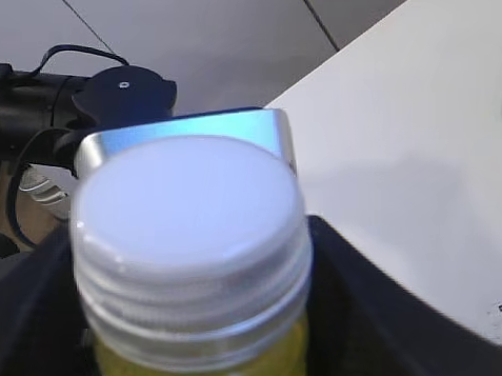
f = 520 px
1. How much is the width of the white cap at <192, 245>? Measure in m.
0.039 m
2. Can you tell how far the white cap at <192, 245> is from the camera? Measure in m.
0.079 m
